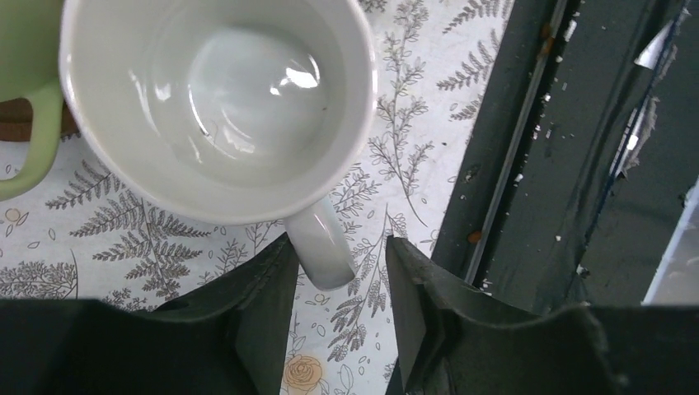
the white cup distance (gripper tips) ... 72 millimeters
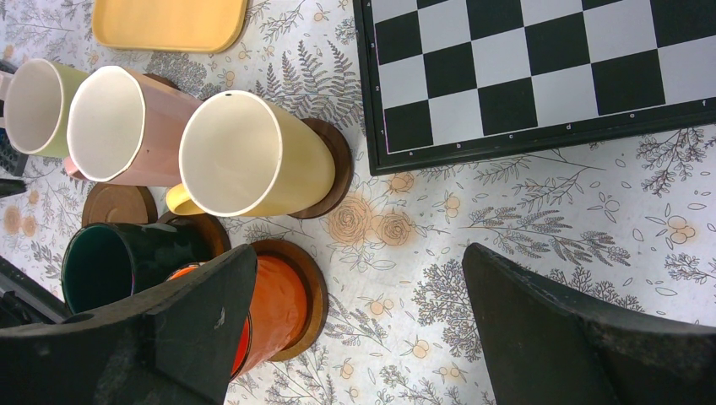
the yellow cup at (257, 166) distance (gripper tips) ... 160 millimeters
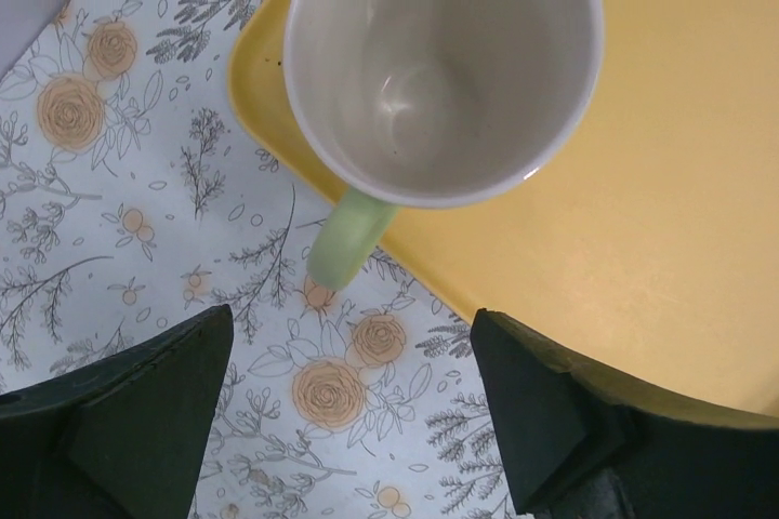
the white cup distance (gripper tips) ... 123 millimeters
